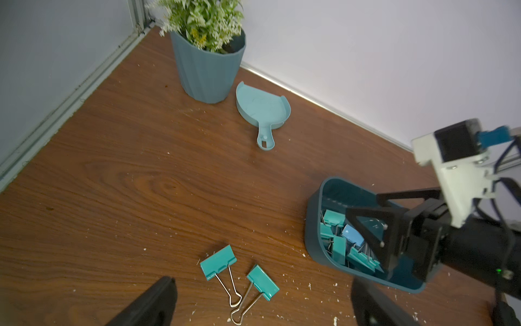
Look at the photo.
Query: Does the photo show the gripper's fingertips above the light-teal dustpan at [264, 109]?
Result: No
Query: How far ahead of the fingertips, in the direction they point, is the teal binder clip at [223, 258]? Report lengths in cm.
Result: About 13.9 centimetres
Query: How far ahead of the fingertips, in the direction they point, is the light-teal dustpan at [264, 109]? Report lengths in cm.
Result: About 42.5 centimetres
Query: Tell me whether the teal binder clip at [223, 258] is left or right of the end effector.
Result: Left
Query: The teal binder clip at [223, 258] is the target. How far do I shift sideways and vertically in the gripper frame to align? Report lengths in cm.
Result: 5.9 centimetres left and 15.4 centimetres down
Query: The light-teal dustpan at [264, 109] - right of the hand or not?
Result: Yes
